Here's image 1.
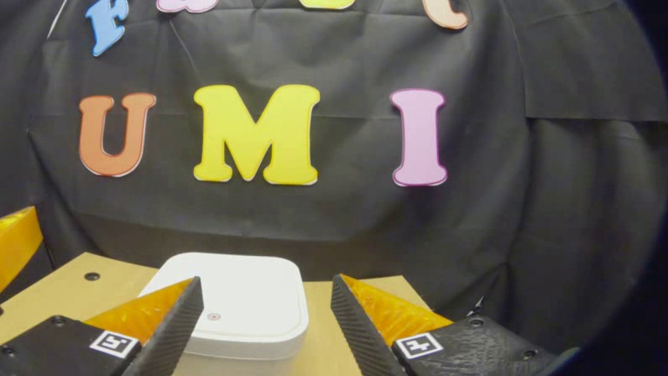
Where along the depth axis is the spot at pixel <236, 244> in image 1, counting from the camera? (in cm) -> 70.8
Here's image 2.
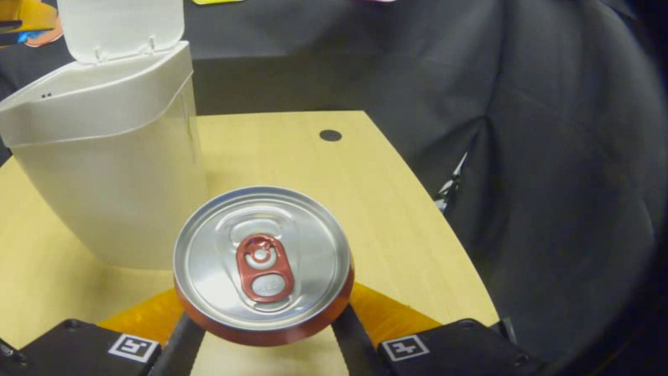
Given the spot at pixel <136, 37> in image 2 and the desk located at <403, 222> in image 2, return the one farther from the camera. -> desk located at <403, 222> in image 2
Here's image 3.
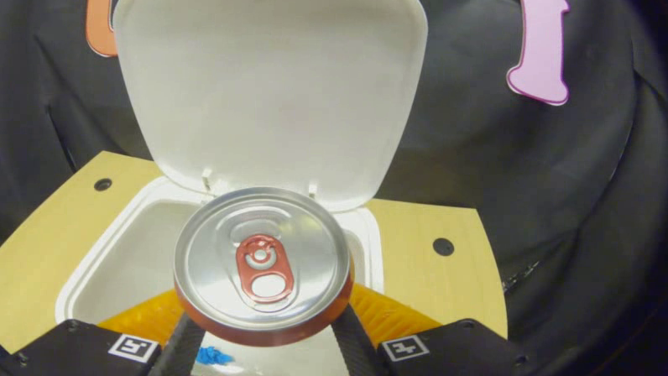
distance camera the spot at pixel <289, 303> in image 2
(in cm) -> 8.0
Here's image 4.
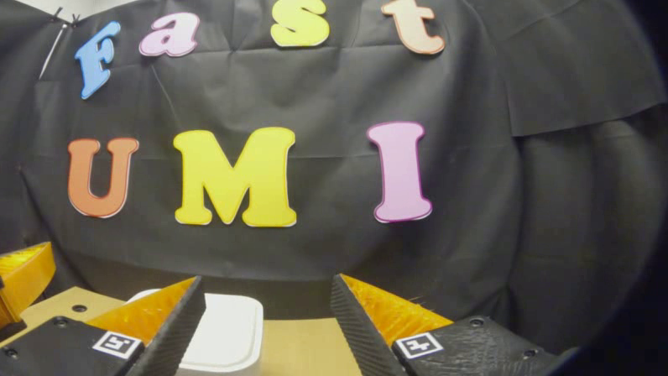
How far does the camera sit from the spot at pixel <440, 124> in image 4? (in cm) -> 72.2
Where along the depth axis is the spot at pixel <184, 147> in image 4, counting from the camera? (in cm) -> 65.7
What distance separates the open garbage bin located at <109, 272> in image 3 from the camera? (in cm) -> 13.3
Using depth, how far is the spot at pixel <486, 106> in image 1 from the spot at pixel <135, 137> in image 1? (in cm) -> 108.6
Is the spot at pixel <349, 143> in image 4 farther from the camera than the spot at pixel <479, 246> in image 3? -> Yes
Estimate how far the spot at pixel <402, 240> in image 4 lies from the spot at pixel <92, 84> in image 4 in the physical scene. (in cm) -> 118.6
